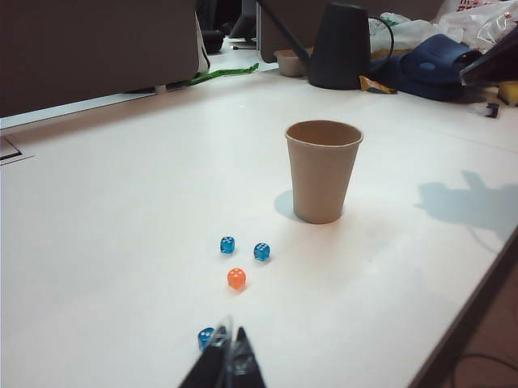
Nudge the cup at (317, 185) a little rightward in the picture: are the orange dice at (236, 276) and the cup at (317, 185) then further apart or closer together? Further apart.
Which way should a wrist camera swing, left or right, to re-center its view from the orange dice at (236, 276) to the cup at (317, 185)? Right.
